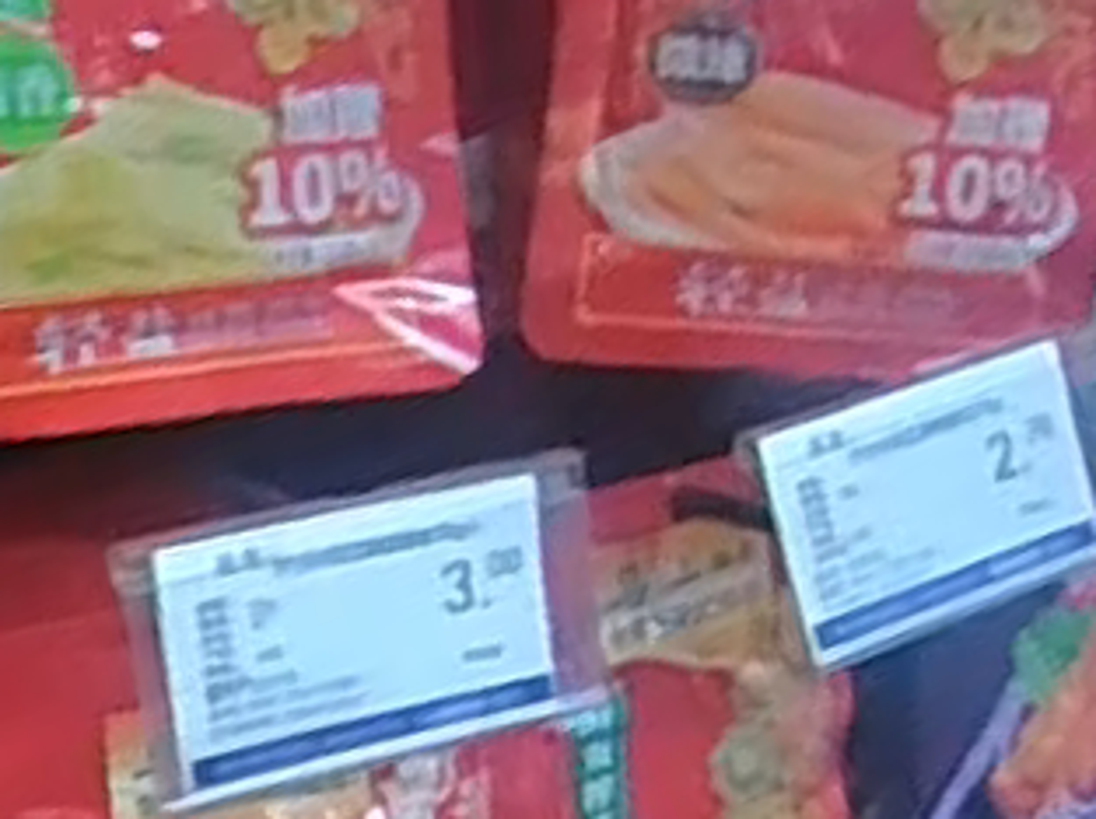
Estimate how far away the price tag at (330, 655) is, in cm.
33.7
